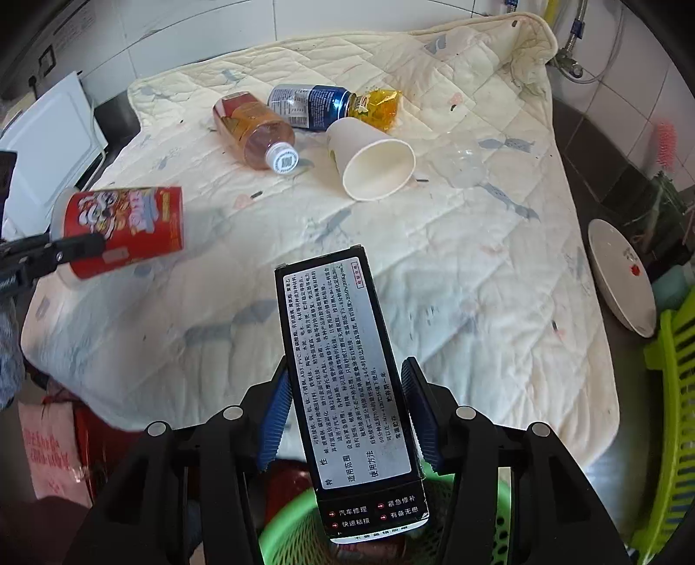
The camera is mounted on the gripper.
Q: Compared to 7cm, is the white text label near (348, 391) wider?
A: Nope.
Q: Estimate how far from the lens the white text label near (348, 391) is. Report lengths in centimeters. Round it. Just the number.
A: 10
